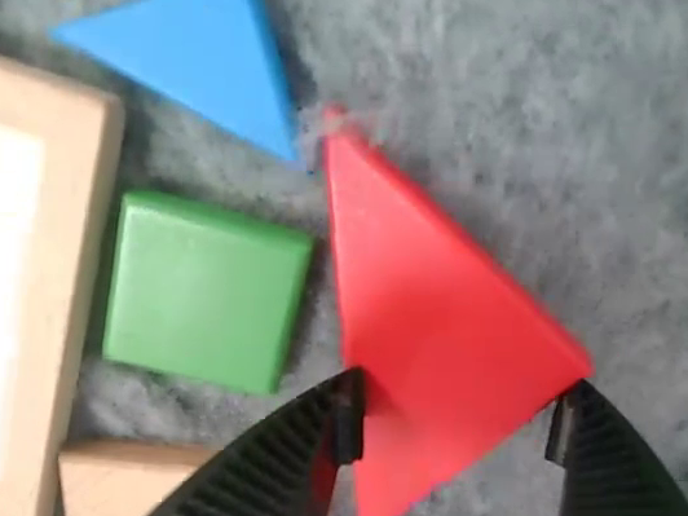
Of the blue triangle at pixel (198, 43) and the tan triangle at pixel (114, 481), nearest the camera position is the blue triangle.
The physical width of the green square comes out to 3 centimetres.
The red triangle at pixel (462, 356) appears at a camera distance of 11 centimetres.
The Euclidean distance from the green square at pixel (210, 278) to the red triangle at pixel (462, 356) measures 5 centimetres.
